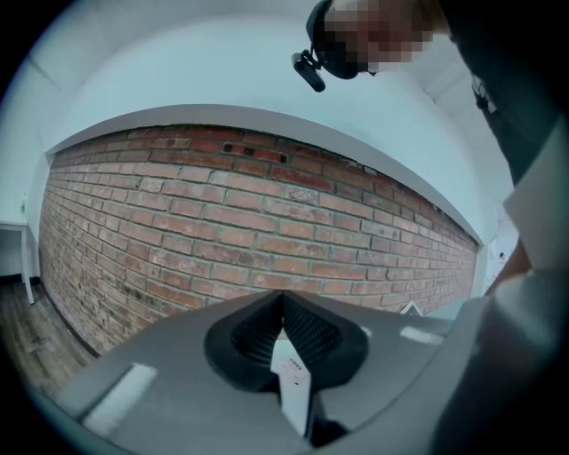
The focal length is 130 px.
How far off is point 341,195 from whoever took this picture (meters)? 0.447 m
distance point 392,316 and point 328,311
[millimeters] 34 mm
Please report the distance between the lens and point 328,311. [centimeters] 6.4 cm
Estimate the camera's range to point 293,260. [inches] 16.0 in
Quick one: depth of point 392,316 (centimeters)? 4.8 cm
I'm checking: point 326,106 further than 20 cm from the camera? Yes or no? yes
